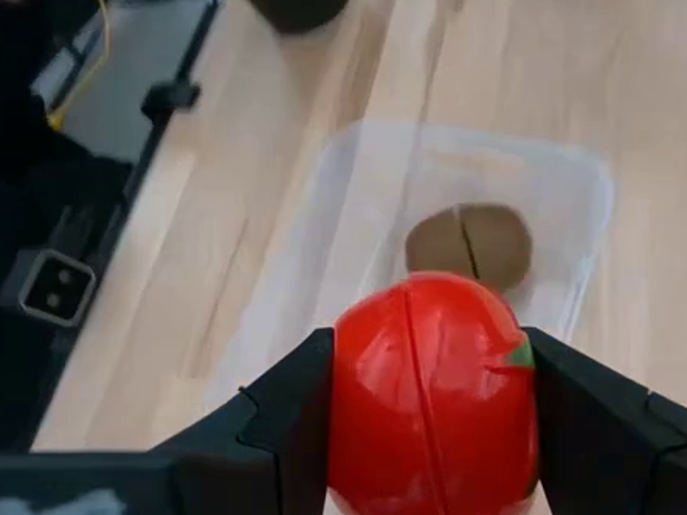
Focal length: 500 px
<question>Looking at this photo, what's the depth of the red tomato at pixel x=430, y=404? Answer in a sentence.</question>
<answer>The distance from the camera to the red tomato at pixel x=430, y=404 is 8.0 cm.</answer>
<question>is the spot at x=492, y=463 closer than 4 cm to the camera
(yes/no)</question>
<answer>no</answer>
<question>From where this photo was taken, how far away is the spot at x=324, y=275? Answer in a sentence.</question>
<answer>From the lens, the spot at x=324, y=275 is about 31.7 cm away.</answer>
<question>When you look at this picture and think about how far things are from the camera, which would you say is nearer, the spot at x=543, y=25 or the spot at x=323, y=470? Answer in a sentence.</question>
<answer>The nearer to the camera, of the spot at x=543, y=25 and the spot at x=323, y=470, is the spot at x=323, y=470.</answer>
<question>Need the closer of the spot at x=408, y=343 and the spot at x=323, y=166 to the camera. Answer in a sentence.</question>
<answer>Measured from the camera, the closer of the spot at x=408, y=343 and the spot at x=323, y=166 is the spot at x=408, y=343.</answer>
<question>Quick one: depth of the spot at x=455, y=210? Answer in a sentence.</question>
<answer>From the lens, the spot at x=455, y=210 is about 24.8 cm away.</answer>
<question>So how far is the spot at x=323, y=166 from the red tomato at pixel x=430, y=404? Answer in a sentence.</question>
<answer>The 3D distance between the spot at x=323, y=166 and the red tomato at pixel x=430, y=404 comes to 28.8 cm.</answer>
